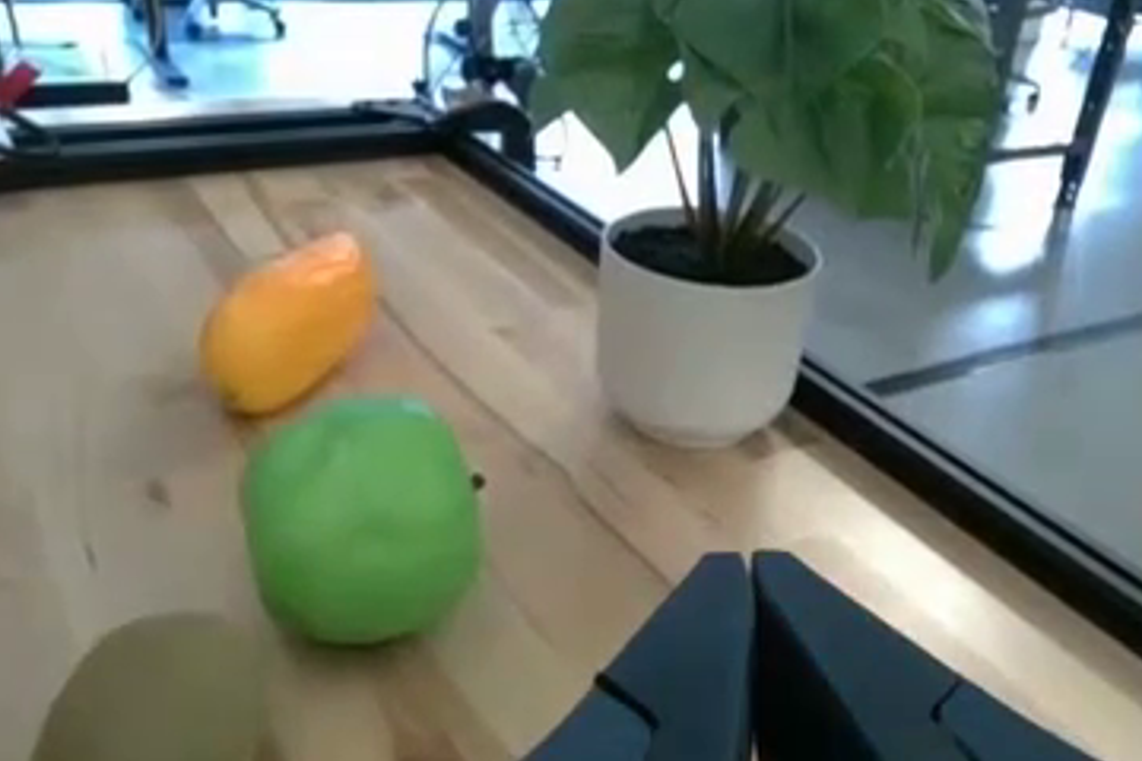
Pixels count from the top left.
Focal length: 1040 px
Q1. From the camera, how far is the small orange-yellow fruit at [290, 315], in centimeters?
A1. 44.2 centimeters, roughly.

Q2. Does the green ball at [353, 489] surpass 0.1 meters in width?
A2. no

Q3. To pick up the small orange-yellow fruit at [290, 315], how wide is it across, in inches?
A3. 2.1 inches

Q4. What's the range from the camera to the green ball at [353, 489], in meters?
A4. Maybe 0.299 meters.

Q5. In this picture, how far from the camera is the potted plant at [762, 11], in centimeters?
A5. I'd say 32.0 centimeters.

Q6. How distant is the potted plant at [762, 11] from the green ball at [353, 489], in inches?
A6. About 7.6 inches apart.

